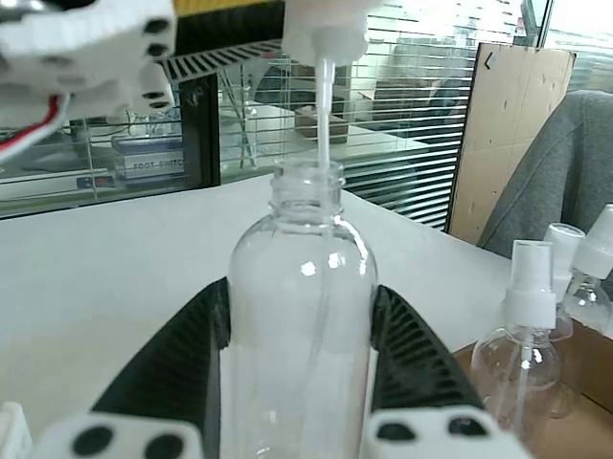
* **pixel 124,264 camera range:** 448 millimeters.
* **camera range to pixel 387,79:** 1109 millimeters.
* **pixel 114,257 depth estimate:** 459 millimeters.
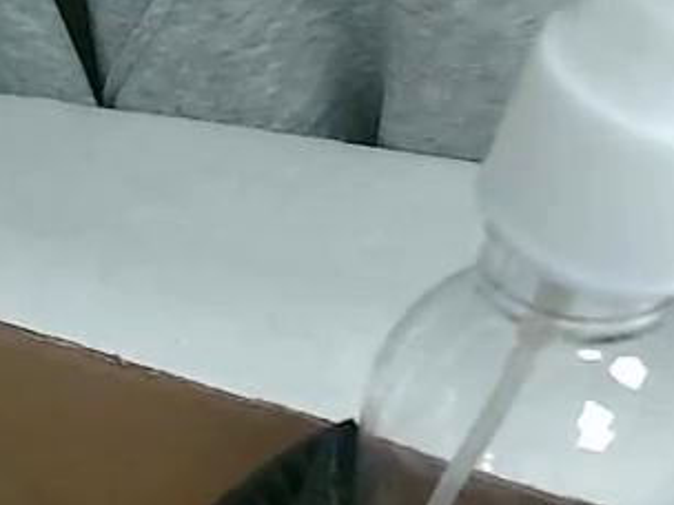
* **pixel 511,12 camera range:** 345 millimeters.
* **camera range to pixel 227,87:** 398 millimeters.
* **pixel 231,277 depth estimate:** 315 millimeters.
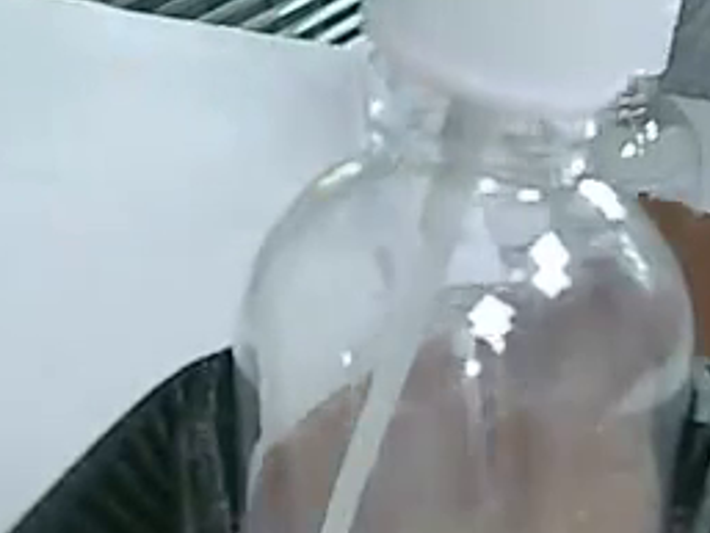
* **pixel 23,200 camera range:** 540 millimeters.
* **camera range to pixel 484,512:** 121 millimeters.
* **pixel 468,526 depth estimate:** 121 millimeters.
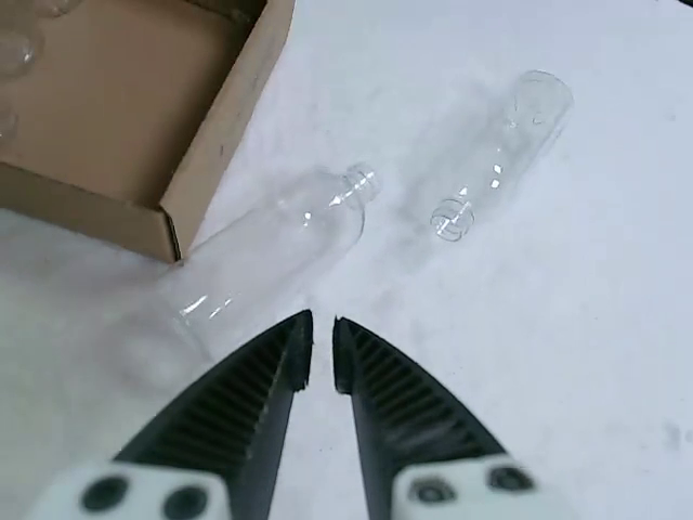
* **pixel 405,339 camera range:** 236 millimeters.
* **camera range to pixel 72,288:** 208 millimeters.
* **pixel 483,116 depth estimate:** 309 millimeters.
